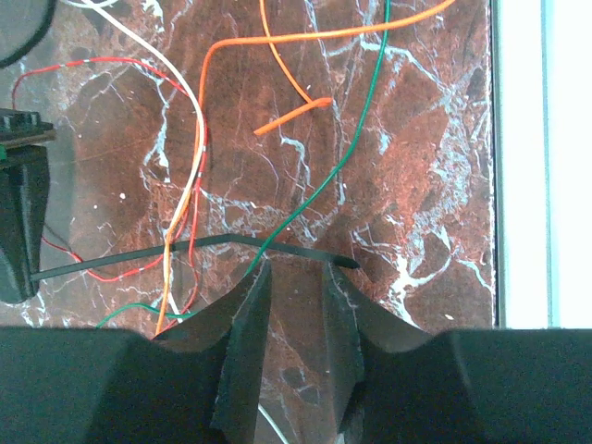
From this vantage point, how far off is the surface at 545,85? ~14.1 centimeters
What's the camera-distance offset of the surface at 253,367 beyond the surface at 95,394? ~6.5 centimeters
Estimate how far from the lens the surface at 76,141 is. ~23.8 centimeters
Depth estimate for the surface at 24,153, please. ~18.8 centimeters
